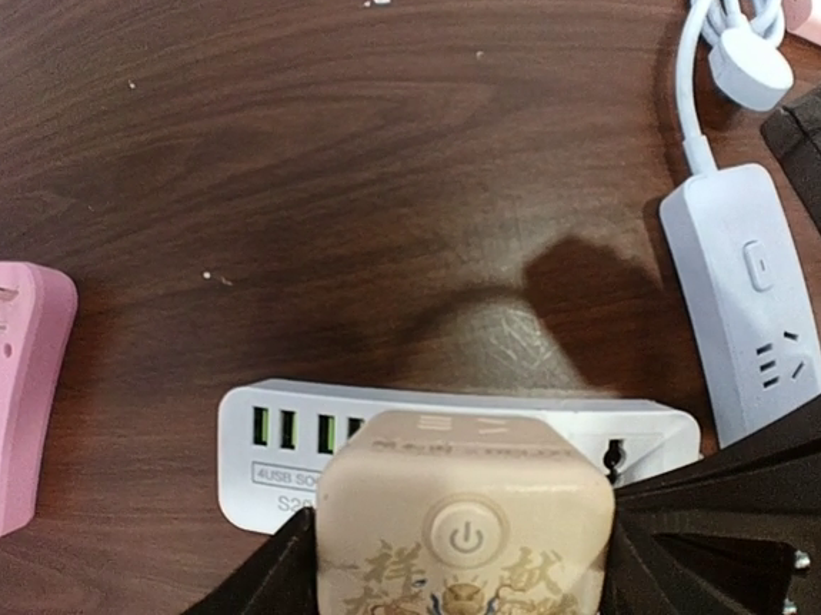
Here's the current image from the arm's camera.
Prompt: how far sideways is the white power strip at (274, 460) from the tool tip
Give it in mm. Reply in plain English.
Response: The lateral offset of the white power strip at (274, 460) from the gripper fingertips is 58 mm left.

Prompt: Is the beige cube plug at a distance of less than 40 mm from the tips of the gripper fingers?
Response: yes

Prompt: fingertips—the small white strip at (751, 288) distance? Give it in mm. Reply in plain English.
Response: Distance from the fingertips to the small white strip at (751, 288): 131 mm.

